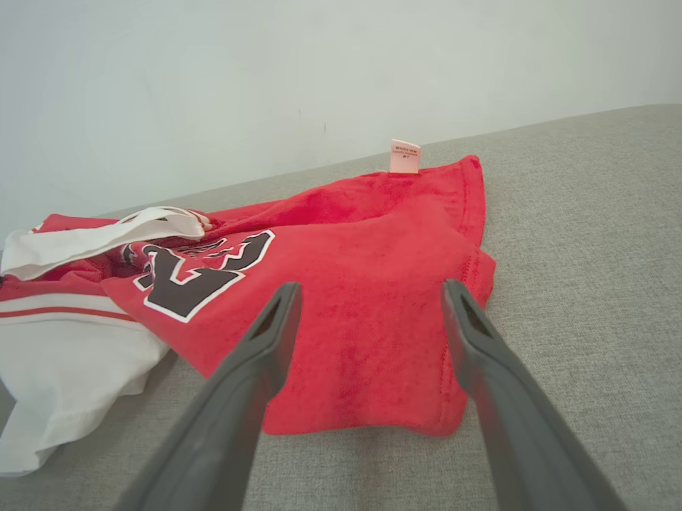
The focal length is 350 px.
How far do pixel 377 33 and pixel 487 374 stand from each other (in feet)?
1.870

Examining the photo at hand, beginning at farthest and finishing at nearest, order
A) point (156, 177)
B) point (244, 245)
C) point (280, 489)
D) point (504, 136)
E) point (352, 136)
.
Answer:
point (156, 177) > point (352, 136) > point (504, 136) > point (244, 245) > point (280, 489)

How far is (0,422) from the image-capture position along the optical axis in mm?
250

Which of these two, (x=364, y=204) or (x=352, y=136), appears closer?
(x=364, y=204)

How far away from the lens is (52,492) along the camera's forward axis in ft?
0.667

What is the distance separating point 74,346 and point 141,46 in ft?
1.773

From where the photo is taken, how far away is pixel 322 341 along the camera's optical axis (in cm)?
16.8

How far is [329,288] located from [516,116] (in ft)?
1.774

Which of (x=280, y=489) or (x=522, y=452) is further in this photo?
(x=280, y=489)

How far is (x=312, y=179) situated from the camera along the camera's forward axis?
41.6cm

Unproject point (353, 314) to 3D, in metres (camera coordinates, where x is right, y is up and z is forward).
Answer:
(0.006, -0.029, 0.176)

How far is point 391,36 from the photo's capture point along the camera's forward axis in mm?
513

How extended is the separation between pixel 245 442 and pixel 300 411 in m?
0.093

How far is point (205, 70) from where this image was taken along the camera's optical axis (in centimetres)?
57.8

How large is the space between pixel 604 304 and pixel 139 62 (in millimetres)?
707

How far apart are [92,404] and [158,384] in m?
0.037

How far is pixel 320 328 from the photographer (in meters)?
0.171

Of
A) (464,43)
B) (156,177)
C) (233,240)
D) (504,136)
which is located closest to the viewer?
(233,240)

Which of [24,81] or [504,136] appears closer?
[504,136]

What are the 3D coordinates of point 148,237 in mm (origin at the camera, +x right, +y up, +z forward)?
(-141, 13, 272)

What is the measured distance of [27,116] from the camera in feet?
2.187

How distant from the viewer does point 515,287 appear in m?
0.203

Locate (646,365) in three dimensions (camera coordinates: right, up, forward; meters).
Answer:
(0.147, -0.054, 0.150)
